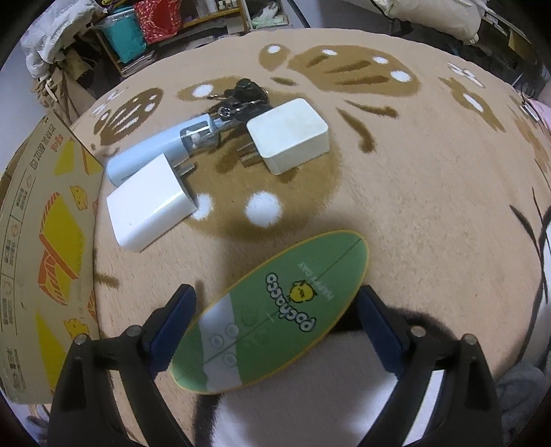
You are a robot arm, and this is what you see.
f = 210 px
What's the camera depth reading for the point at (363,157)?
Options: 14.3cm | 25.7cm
14.3cm
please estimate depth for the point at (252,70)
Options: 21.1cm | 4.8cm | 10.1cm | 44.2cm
21.1cm
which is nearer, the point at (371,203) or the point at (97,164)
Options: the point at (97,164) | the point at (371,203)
the point at (371,203)
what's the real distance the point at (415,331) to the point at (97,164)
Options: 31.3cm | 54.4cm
31.3cm
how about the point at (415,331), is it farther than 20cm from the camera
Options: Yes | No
No
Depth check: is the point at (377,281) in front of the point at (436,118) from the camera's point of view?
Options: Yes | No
Yes
